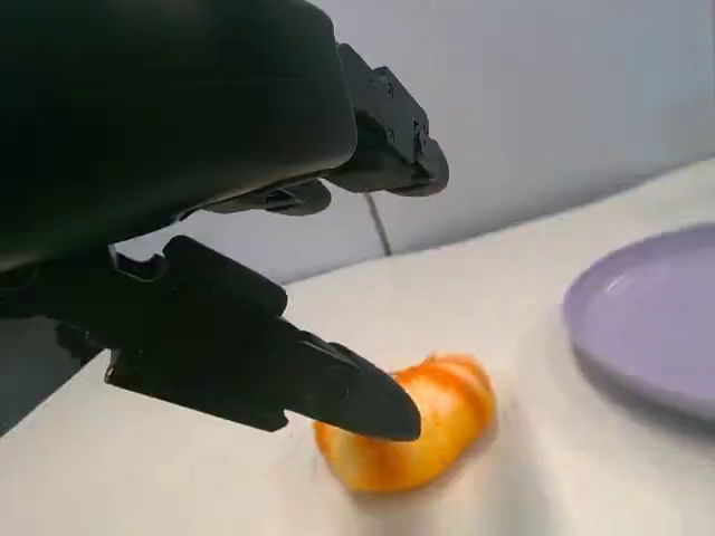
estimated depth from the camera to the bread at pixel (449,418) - 230mm
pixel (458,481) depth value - 230mm
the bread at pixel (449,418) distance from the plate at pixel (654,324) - 148mm
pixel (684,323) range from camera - 263mm
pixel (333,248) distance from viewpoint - 565mm
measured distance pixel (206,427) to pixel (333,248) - 273mm
